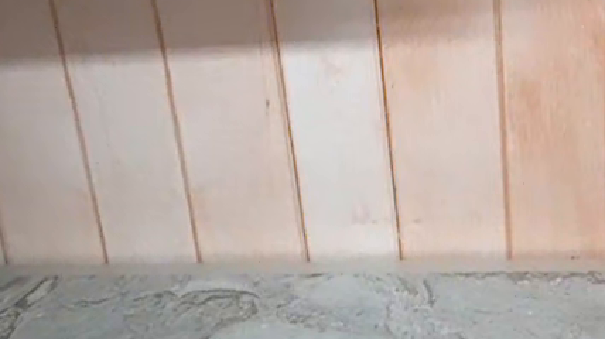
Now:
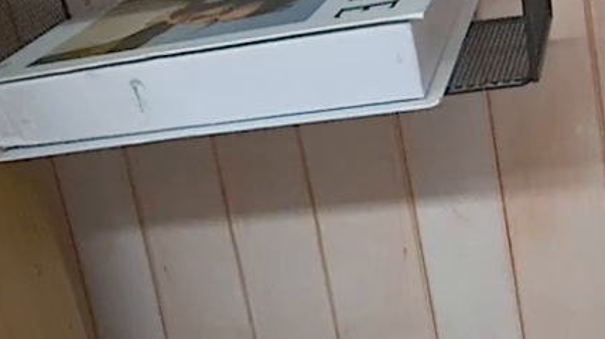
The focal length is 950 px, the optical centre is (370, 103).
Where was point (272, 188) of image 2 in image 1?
[111, 24]
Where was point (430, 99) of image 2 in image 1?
out of view
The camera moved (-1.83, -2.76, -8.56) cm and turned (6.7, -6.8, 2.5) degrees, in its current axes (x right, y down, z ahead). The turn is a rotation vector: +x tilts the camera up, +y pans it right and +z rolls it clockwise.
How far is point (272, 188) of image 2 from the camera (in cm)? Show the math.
In image 1: (111, 24)
Lens distortion: small
Corrected for the turn = (111, 24) rotated by (-6.7, 6.8, -2.5) degrees = (229, 145)
Shift in x = 229 - 272 = -43 px
Pixels from centre = 229 - 370 = -141 px
Depth = (focal length × move right - pixels from centre × move ahead) / shift = (950 × (-1.83) - (-141) × (-8.56)) / (-43) = (-1738.5 - 1206.96) / (-43) = -2945.46 / (-43) = 68.5 cm
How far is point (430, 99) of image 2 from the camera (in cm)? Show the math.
In image 1: out of view, so can't triangulate
Depth ≈ 47.1 cm
